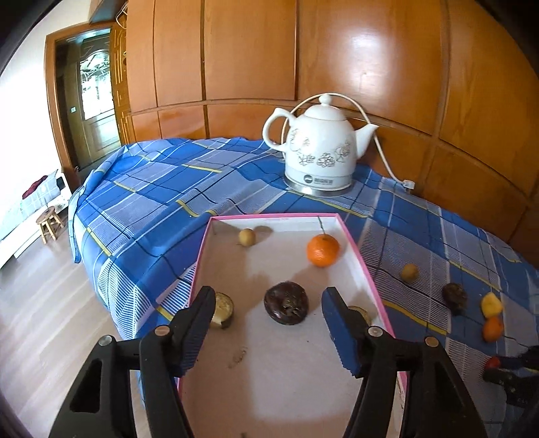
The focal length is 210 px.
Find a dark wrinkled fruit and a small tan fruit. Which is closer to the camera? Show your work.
Dark wrinkled fruit: at (285, 300), depth ≈ 19.1 cm
Small tan fruit: at (248, 238), depth ≈ 27.2 cm
Compare the depths: 19.1 < 27.2
Answer: dark wrinkled fruit
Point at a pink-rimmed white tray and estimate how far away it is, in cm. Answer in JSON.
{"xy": [262, 377], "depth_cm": 15.3}
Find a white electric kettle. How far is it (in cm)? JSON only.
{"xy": [322, 148], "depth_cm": 33.7}
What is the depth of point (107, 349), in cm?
5.5
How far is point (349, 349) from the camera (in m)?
0.071
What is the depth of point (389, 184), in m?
0.459
